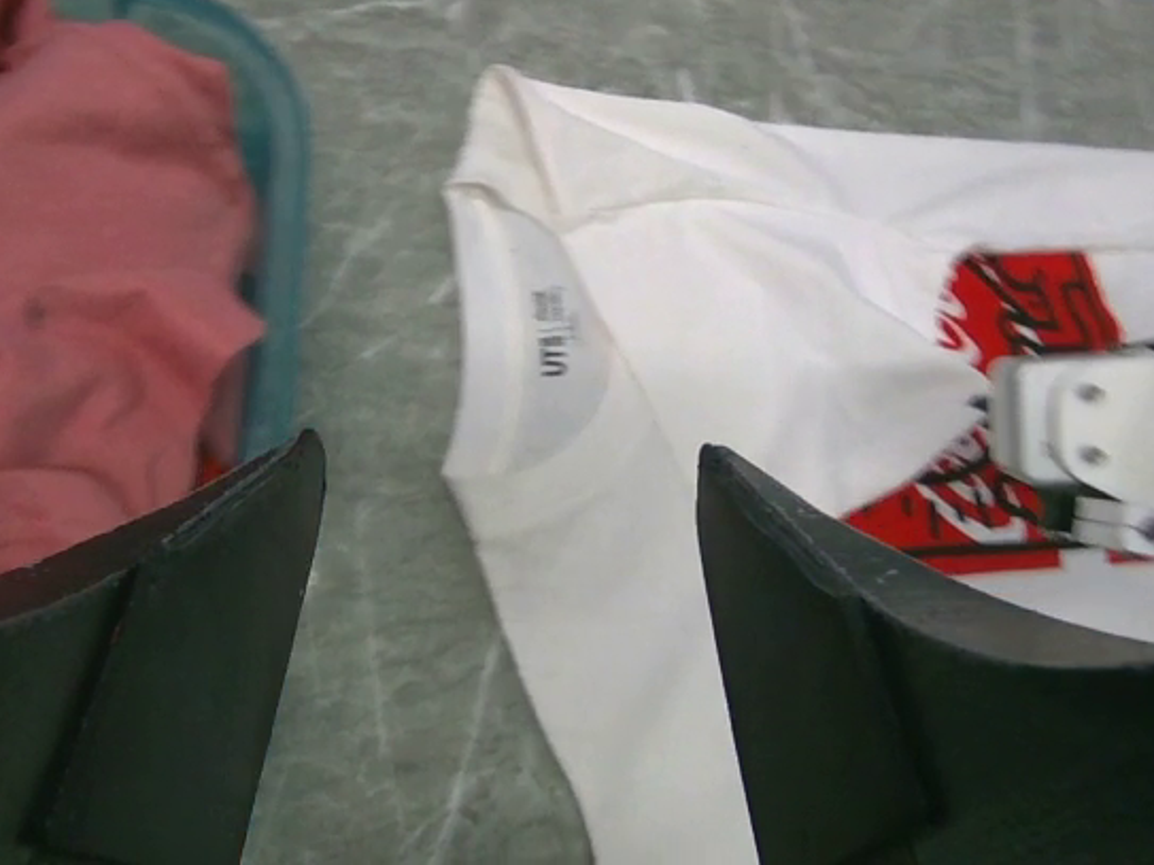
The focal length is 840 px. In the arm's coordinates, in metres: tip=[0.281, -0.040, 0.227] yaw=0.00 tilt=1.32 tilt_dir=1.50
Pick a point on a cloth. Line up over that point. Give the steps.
Cloth: pixel (60, 194)
Where the gripper would land: (375, 611)
Error right in the picture: about -0.120 m
Error up in the picture: about 0.104 m
Picture right, in the arm's axes = (cos(yaw), sin(yaw)) = (cos(0.00), sin(0.00)) = (1.000, 0.000)
Picture up, in the arm's axes = (-sin(yaw), cos(yaw)) = (0.000, 1.000)
Move = error right * picture right + error up * picture up = -0.120 * (1.000, 0.000) + 0.104 * (0.000, 1.000) = (-0.120, 0.104) m
Goal = tip + move = (0.281, -0.040) + (-0.120, 0.104) = (0.161, 0.064) m
Length of the move = sqrt((-0.120)^2 + 0.104^2) = 0.159 m
Lined up before the move (within 0.02 m)? 0.159 >= 0.02, so no
